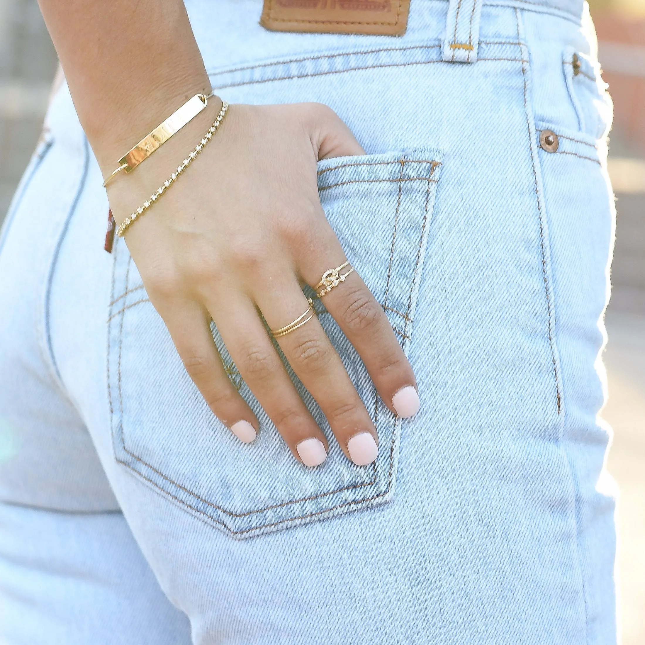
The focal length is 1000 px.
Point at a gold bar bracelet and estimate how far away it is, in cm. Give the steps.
Pixel: (160, 134)
Edges: (103, 184), (211, 94)
Apparent span = sqrt((211 - 103)^2 + (184 - 94)^2) = 141 px
Real span ≈ 5.3 cm
Distance from the camera = focal length * real span / apparent span = 1000 * 5.3 / 141 = 37.6 cm
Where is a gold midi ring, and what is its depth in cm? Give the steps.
Pixel: (296, 322)
Edges: (273, 337), (314, 309)
Apparent span = sqrt((314 - 273)^2 + (337 - 309)^2) = 50 px
Real span ≈ 1.9 cm
Distance from the camera = focal length * real span / apparent span = 1000 * 1.9 / 50 = 38.0 cm
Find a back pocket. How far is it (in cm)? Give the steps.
Pixel: (266, 465)
Edges: (169, 497), (440, 155)
Apparent span = sqrt((440 - 169)^2 + (497 - 155)^2) = 436 px
Real span ≈ 16.8 cm
Distance from the camera = focal length * real span / apparent span = 1000 * 16.8 / 436 = 38.5 cm
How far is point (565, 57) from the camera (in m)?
0.41
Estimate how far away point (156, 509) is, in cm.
39.1
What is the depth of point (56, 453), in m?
0.47
